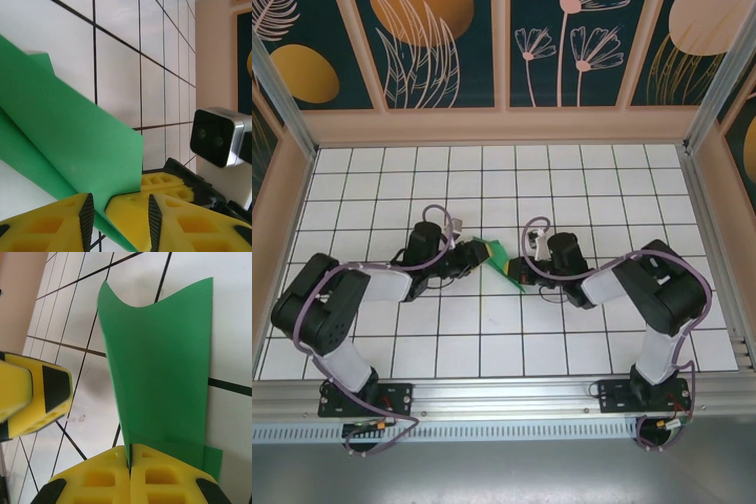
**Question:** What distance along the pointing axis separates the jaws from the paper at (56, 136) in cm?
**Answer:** around 2.5 centimeters

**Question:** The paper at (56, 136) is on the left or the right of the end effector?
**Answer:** left

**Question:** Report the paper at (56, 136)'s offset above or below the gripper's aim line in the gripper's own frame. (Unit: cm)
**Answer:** 2.0 centimeters up

